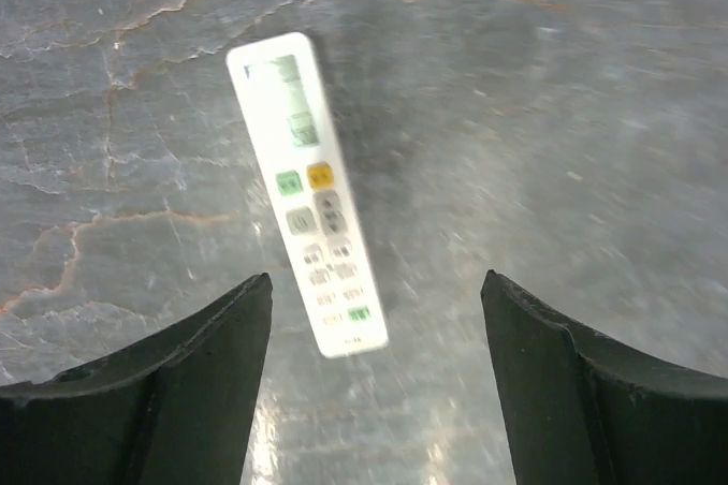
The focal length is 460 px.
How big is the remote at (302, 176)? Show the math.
Real size ≈ 14.9 cm
Edge pixels: (266, 40), (349, 354)
Apparent size = √((349 - 266)² + (354 - 40)²) = 325 px
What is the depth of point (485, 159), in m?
0.223
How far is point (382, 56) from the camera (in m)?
0.207
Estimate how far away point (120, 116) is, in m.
0.211
